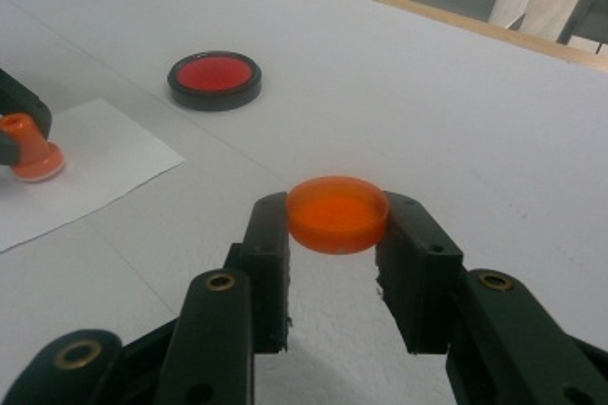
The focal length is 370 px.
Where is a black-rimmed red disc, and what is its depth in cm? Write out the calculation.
Position in the image: (213, 78)
Edges: (169, 81), (259, 81)
Size in pixels = 259 − 169 = 90 px
True size ≈ 6.4 cm
Distance from the camera = focal length × true size ÷ size in pixels = 370 × 6.4 ÷ 90 = 26.3 cm
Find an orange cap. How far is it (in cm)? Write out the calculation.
Position in the image: (43, 162)
Edges: (20, 113), (43, 179)
Size in pixels = √((43 − 20)² + (179 − 113)²) = 70 px
True size ≈ 3.6 cm
Distance from the camera = focal length × true size ÷ size in pixels = 370 × 3.6 ÷ 70 = 19.0 cm
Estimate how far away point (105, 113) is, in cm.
25.4
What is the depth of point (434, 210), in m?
0.201
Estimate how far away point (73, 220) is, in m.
0.188
